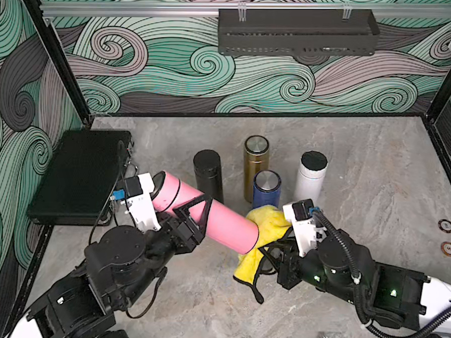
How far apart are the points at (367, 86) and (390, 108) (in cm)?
13.7
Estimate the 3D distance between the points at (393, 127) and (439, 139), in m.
0.177
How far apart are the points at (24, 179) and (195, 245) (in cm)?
63.2
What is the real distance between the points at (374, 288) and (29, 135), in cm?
90.1
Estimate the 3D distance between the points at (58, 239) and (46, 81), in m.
0.450
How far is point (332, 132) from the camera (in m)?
1.194
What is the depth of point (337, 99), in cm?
124.1
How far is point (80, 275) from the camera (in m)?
0.501
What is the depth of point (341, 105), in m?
1.249
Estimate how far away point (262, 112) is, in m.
1.281
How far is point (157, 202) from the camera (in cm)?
57.2
